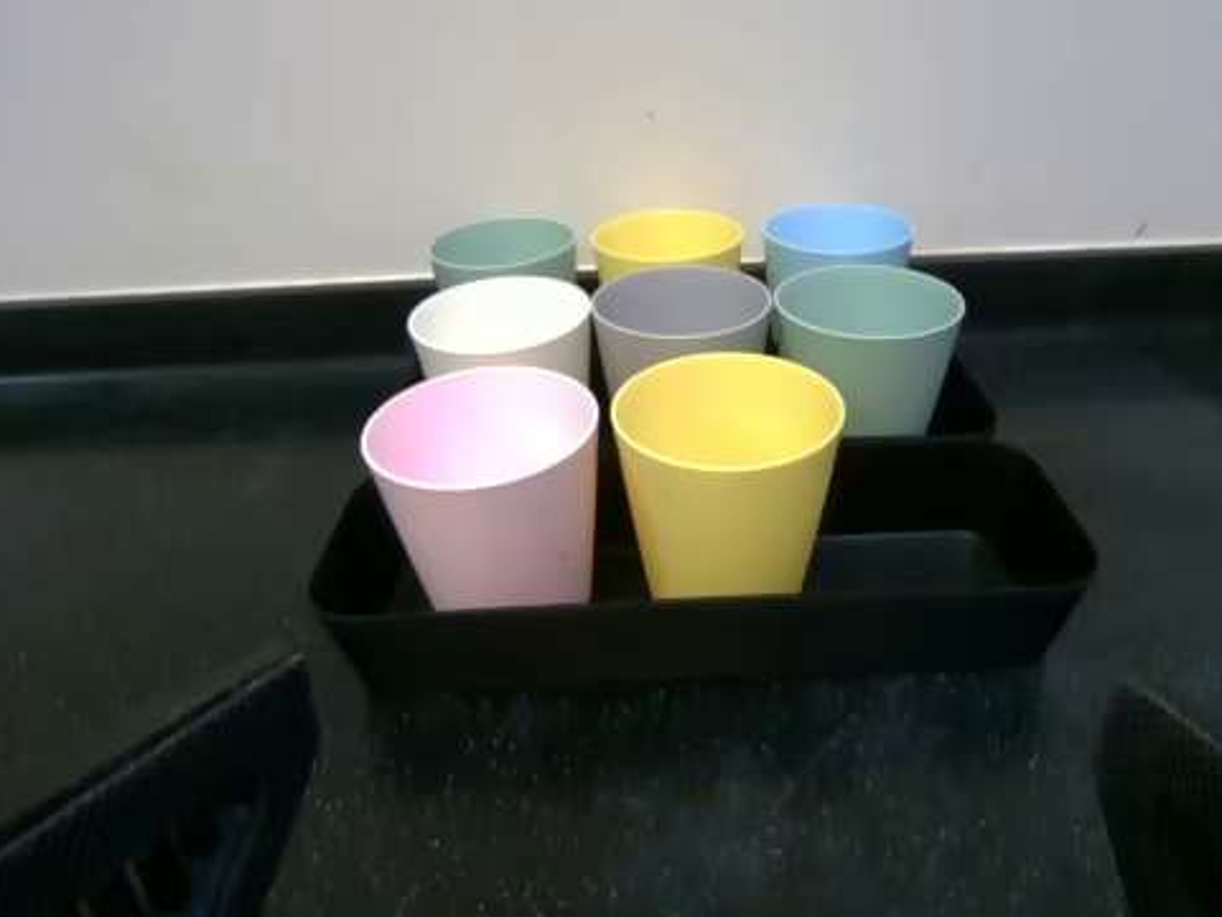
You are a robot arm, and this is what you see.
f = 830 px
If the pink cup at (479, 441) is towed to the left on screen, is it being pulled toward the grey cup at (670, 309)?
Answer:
No
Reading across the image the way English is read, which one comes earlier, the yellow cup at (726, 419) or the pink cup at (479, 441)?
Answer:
The pink cup
